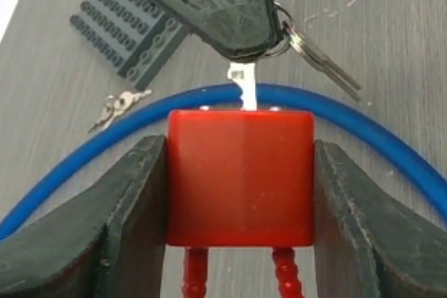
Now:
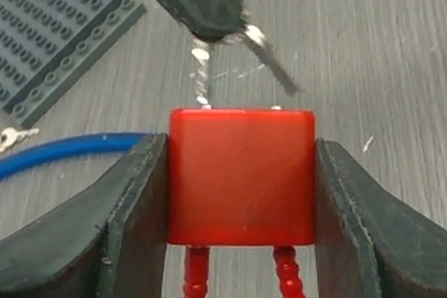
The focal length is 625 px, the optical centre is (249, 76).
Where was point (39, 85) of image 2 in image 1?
[148, 48]
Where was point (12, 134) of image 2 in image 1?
[128, 97]
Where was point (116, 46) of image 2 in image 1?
hidden
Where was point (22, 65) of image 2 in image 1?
[132, 31]
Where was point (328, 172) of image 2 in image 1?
on the gripper
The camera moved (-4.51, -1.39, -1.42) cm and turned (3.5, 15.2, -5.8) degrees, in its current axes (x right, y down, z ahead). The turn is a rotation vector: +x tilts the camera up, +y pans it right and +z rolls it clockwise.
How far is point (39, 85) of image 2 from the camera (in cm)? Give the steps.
In image 1: (148, 48)
Lens distortion: small
Without the rotation = (148, 48) rotated by (-3.5, -15.2, 5.8) degrees = (-32, 66)
Parallax in x = -32 - 39 = -71 px
Pixels from centre = -32 - 249 = -281 px
Depth = (focal length · move right - pixels from centre · move ahead) / parallax = (625 · (-4.51) - (-281) · (-1.42)) / (-71) = (-2818.75 - 399.02) / (-71) = -3217.77 / (-71) = 45.3 cm
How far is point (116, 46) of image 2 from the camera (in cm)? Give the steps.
In image 1: hidden, so can't triangulate
Depth ≈ 47.1 cm
